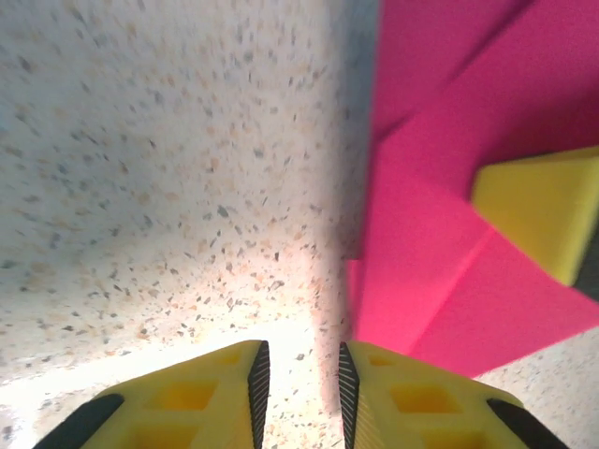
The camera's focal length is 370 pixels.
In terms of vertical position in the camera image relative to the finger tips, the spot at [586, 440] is further down.
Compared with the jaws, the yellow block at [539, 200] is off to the right.
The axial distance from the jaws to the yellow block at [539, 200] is 0.025 m.
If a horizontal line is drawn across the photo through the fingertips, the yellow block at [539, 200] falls above it.
